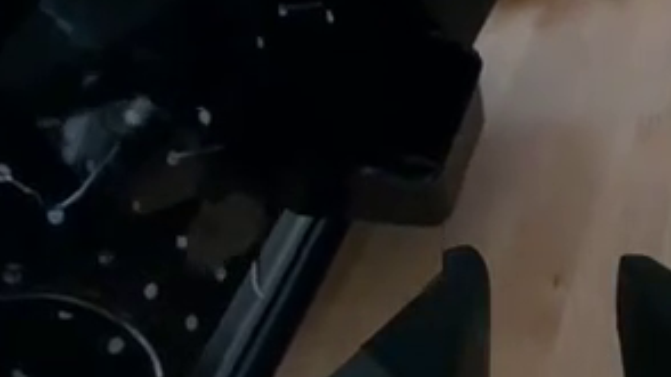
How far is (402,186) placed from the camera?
0.348m

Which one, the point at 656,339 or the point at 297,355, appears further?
the point at 297,355

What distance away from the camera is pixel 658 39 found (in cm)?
46.2

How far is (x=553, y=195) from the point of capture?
42.5 cm

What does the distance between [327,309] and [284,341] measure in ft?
0.103

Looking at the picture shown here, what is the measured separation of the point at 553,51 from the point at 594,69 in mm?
45

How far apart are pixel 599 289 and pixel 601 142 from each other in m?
0.106

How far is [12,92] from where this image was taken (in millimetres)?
296

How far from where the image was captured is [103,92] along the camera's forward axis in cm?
32.1

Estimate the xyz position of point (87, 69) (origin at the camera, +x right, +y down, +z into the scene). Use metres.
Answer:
(-0.090, -0.045, 0.296)

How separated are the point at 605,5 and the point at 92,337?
0.397 metres

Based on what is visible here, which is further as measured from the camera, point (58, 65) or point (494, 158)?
point (494, 158)

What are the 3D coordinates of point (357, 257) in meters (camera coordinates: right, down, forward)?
(0.016, 0.044, 0.487)

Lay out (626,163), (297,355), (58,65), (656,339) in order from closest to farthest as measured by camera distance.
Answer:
(656,339) < (58,65) < (626,163) < (297,355)

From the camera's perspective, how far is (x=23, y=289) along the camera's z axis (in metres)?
0.374

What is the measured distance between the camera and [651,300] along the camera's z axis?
0.083 meters

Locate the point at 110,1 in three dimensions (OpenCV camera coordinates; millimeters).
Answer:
(-80, -69, 289)

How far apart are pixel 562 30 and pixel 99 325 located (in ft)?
1.177

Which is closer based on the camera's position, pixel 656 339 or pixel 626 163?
pixel 656 339

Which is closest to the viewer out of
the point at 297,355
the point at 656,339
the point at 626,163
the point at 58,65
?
the point at 656,339

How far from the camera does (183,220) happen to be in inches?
17.19

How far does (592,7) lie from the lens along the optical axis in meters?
0.523
